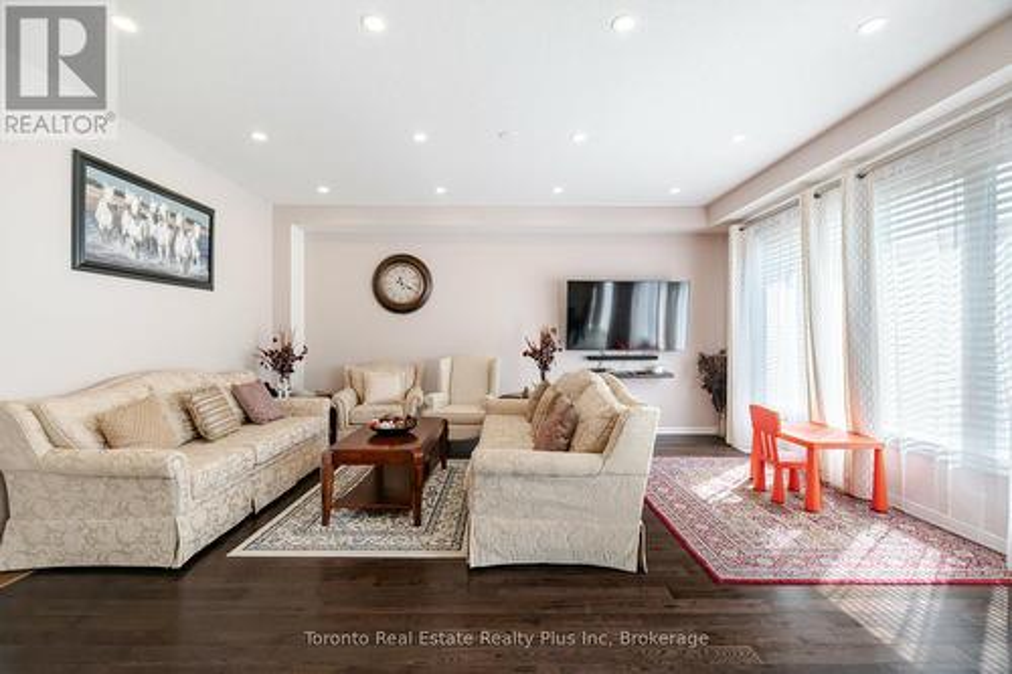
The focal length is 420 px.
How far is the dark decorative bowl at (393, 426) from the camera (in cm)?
319.1
